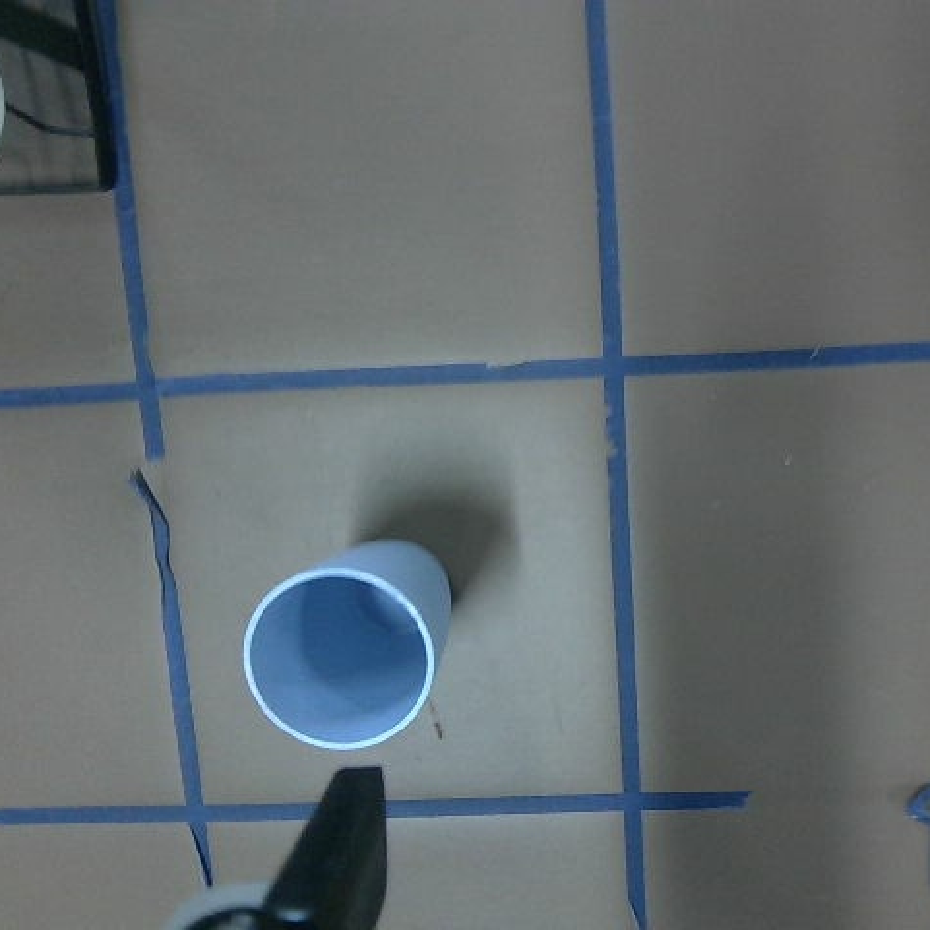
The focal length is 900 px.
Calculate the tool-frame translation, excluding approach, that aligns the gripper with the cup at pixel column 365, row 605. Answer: 11.4 cm to the left, then 3.4 cm down.
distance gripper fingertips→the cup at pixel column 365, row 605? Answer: 27.6 cm.
